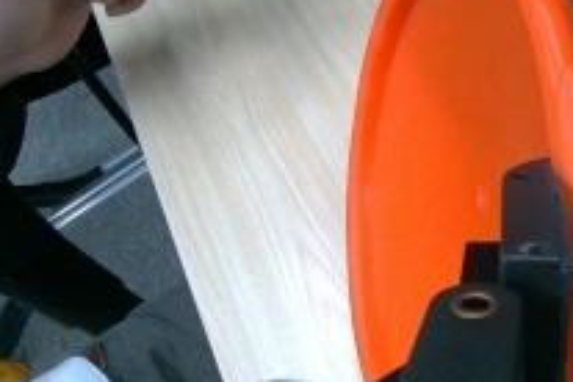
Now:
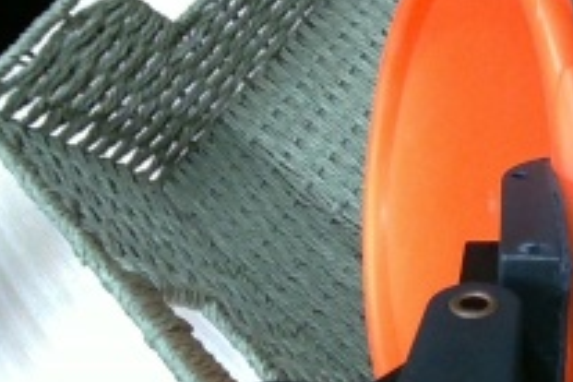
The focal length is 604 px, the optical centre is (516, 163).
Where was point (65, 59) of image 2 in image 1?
out of view
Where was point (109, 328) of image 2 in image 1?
hidden
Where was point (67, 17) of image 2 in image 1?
out of view
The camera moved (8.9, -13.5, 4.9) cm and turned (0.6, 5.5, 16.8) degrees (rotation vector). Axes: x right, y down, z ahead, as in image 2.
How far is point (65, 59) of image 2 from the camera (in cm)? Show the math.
In image 1: out of view, so can't triangulate
Depth by eye ≈ 29.2 cm
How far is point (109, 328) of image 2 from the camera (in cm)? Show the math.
In image 1: hidden, so can't triangulate
Depth by eye ≈ 35.0 cm
